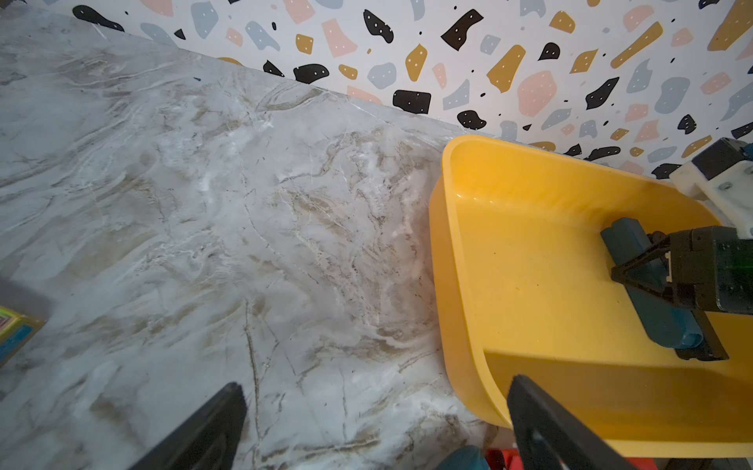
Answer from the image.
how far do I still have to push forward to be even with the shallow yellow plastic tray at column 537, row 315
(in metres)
0.14

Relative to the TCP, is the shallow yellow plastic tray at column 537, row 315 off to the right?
yes

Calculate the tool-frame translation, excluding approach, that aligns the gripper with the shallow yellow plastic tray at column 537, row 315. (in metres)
0.16 right, then 0.09 down

